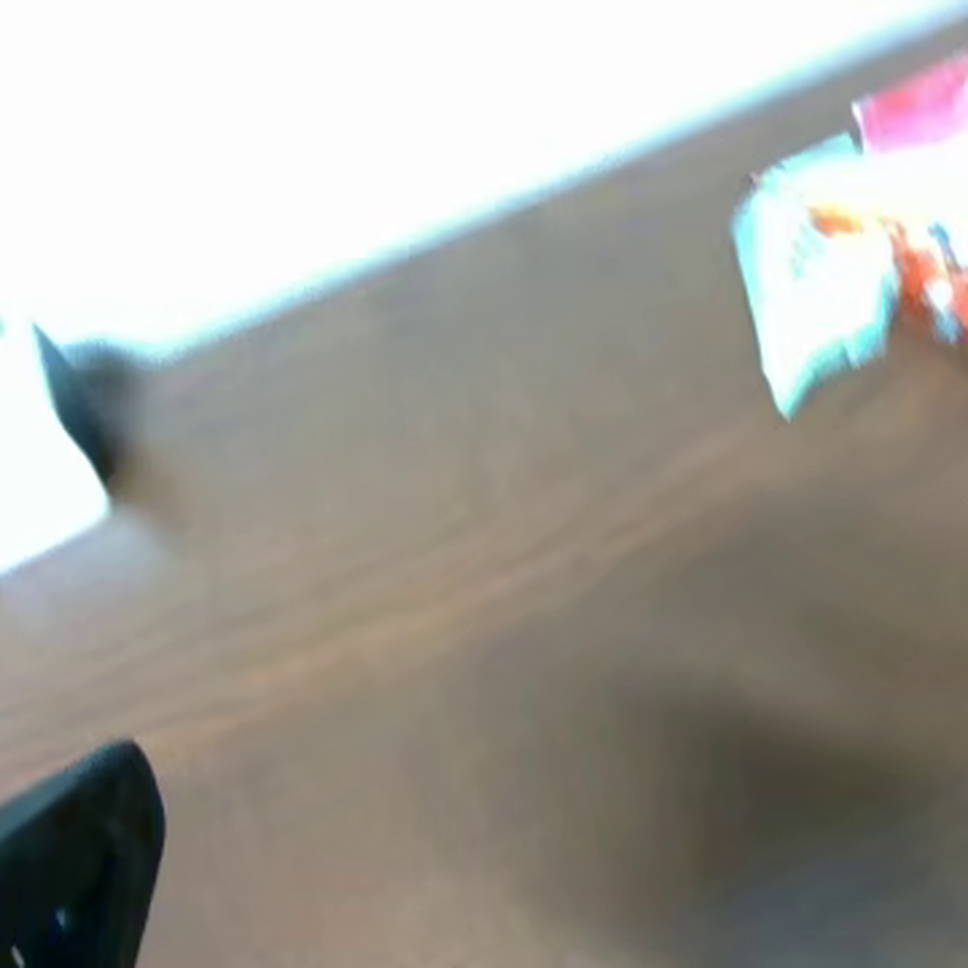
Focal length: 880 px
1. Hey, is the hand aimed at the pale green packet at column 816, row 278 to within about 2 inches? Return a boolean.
false
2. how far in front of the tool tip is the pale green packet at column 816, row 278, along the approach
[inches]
12.1 inches
